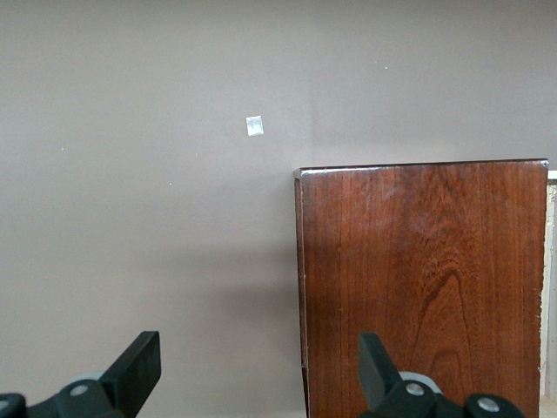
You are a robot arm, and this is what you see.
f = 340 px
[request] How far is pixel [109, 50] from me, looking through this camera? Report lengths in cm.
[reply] approx. 52.6cm
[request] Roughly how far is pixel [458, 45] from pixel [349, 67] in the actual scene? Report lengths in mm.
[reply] approx. 176mm
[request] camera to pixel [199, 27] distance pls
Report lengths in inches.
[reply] approx. 20.6in
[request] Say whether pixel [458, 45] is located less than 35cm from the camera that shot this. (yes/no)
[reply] no
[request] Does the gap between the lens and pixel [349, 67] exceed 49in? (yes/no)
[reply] no
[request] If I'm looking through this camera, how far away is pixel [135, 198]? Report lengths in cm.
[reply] approx. 55.1cm
